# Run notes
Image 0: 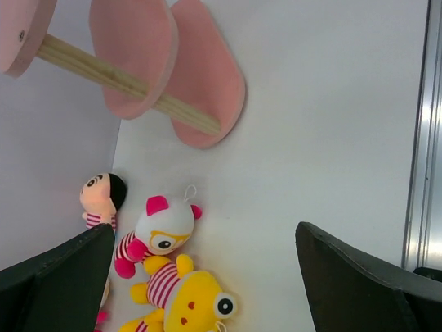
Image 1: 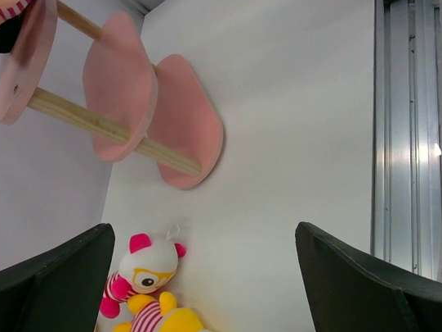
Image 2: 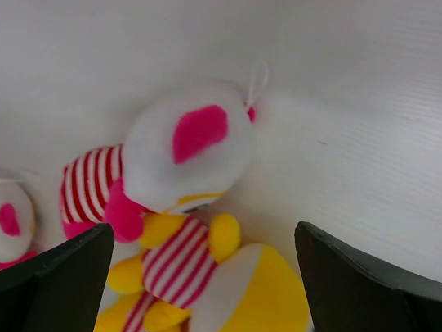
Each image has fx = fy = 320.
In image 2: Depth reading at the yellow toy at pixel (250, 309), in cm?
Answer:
24.5 cm
